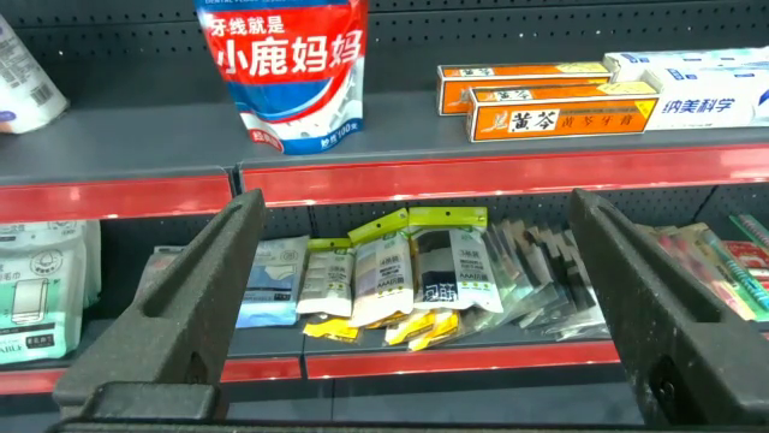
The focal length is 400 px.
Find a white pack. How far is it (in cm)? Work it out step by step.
Location: (711, 96)
Edges: (705, 69), (706, 127)
Size in pixels = sqrt((706 - 705)**2 + (127 - 69)**2) = 58 px
True size ~ 6.4 cm
Depth = focal length * true size / size in pixels = 400 * 6.4 / 58 = 44.1 cm
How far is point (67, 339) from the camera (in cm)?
70.4
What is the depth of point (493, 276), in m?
0.74
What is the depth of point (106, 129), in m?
0.46
